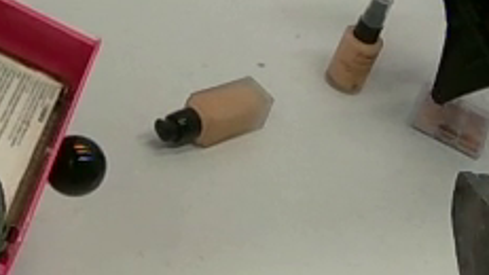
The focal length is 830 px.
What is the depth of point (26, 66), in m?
0.461
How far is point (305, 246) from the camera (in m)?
0.593
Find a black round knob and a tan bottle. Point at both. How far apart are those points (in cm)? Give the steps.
Black round knob: pixel (79, 168), depth ≈ 40.5 cm
Tan bottle: pixel (223, 111), depth ≈ 63.6 cm
Offset in the image plane ≈ 6.6 cm
Depth offset = 63.6 - 40.5 = 23.1 cm
Distance = √(offset in the image plane² + depth offset²) = √(6.6² + 23.1²) = 24.0 cm
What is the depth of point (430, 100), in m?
0.777
